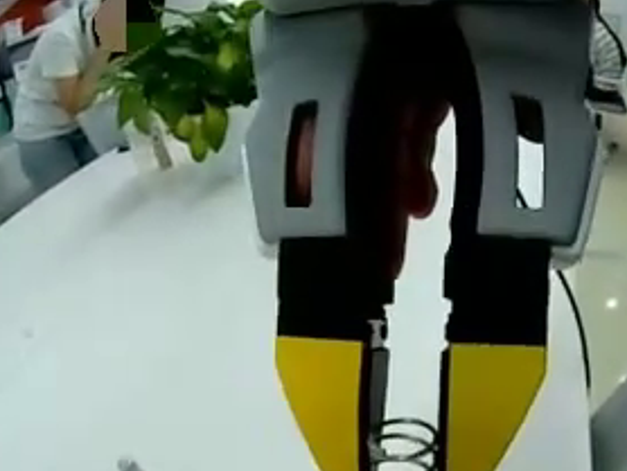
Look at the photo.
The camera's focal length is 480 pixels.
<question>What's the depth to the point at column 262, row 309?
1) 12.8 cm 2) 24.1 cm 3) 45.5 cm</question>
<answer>3</answer>
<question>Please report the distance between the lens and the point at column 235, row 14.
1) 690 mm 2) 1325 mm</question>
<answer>1</answer>
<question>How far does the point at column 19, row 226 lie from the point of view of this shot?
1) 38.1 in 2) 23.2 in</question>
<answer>1</answer>
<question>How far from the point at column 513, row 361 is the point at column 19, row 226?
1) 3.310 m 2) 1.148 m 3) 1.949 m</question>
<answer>2</answer>
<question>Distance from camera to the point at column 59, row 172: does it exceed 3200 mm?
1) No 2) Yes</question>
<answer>1</answer>
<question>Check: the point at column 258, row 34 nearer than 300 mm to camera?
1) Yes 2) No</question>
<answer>1</answer>
